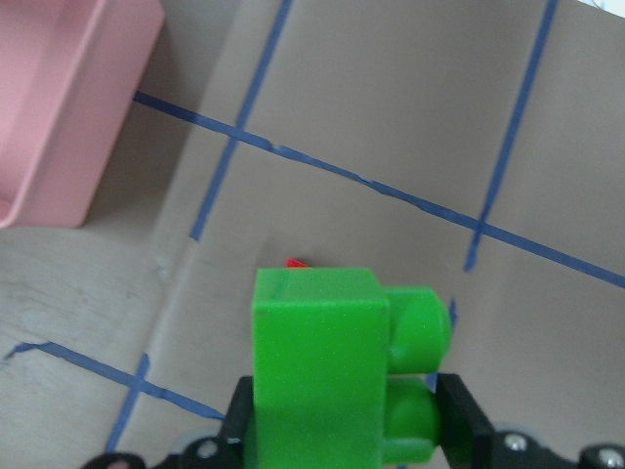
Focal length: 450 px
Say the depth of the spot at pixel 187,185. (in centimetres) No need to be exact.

41

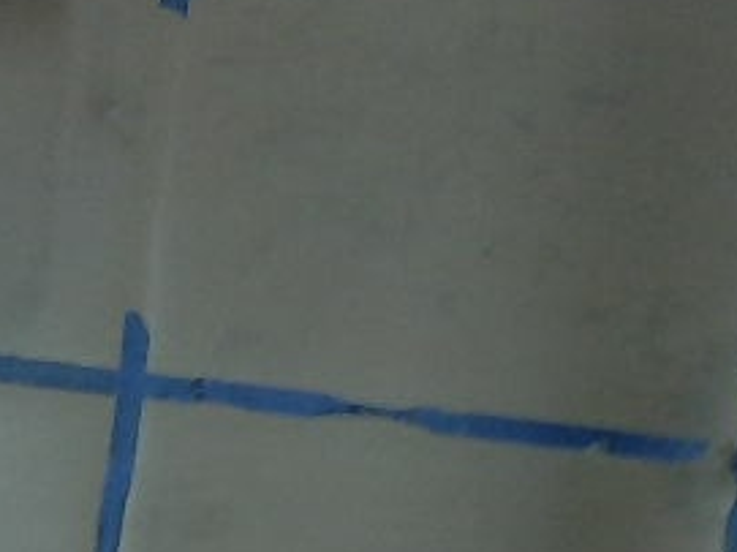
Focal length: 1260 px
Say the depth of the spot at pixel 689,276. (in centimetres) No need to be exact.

48

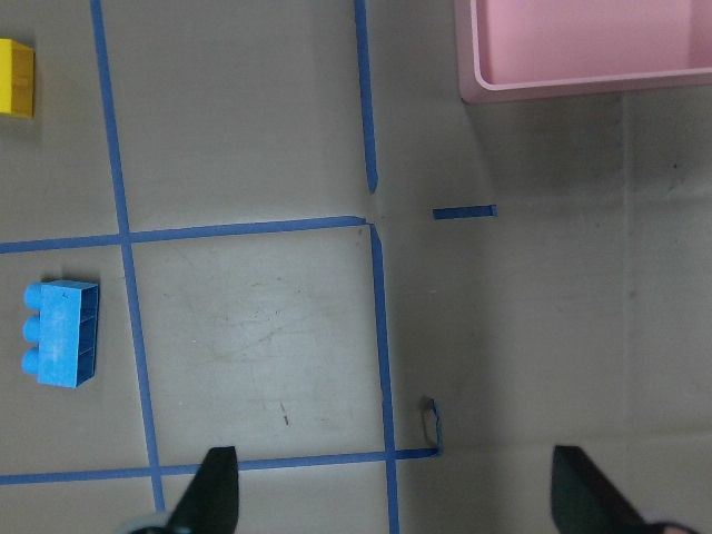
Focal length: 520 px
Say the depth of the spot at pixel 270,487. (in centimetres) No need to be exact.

53

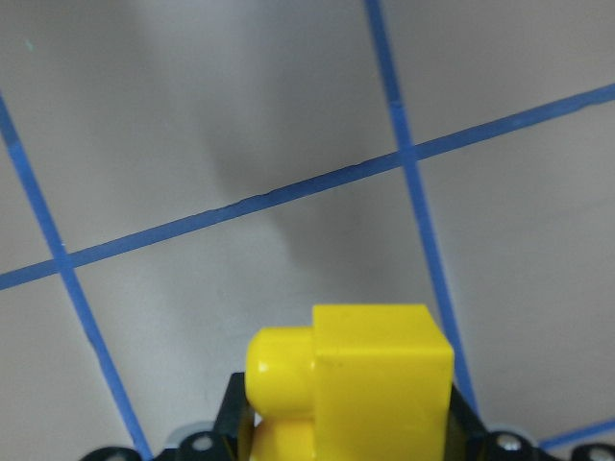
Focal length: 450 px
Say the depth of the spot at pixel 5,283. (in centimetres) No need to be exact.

30

